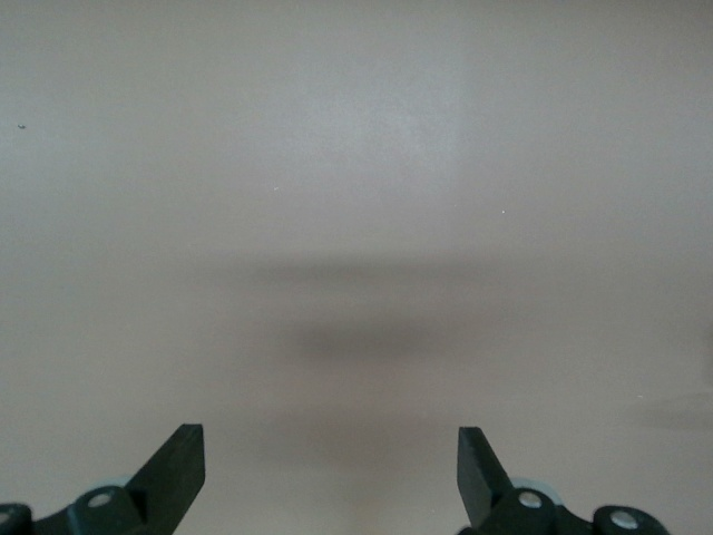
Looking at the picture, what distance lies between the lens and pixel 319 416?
22.92 inches

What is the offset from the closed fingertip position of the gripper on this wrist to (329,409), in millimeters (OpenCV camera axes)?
(-31, 122, 415)

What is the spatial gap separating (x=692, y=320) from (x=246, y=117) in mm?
603

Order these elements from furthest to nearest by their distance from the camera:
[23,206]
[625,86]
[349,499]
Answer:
1. [349,499]
2. [23,206]
3. [625,86]

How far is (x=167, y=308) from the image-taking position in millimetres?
557

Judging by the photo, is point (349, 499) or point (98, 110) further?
point (349, 499)

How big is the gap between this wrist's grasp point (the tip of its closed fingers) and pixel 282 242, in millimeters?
392

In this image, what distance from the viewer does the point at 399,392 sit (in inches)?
22.51

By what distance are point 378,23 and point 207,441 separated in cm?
57.2

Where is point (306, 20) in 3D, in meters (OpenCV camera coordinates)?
(-0.059, -0.282, 0.480)

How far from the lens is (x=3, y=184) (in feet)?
1.74

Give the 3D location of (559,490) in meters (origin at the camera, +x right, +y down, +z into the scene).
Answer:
(0.278, 0.304, 0.595)

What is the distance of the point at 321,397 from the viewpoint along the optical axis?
0.58m

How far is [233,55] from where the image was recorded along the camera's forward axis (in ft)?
1.61

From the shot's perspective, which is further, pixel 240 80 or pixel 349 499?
pixel 349 499

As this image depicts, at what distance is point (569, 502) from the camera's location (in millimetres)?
597

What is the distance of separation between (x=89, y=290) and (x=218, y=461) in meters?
0.29

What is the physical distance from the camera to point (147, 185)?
0.52m

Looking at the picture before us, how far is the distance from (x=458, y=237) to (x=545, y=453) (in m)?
0.32

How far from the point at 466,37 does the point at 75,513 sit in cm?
52.8

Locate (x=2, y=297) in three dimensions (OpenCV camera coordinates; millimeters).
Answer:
(-467, 32, 560)

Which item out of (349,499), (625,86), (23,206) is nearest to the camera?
(625,86)

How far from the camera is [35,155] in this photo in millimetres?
520

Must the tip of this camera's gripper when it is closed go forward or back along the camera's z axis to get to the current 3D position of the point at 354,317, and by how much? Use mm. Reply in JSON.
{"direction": "forward", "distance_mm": 387}

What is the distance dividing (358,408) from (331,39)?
0.46 meters

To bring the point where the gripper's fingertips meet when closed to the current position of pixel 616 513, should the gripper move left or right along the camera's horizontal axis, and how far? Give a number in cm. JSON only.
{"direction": "right", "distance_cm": 6.9}

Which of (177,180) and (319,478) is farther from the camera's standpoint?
(319,478)
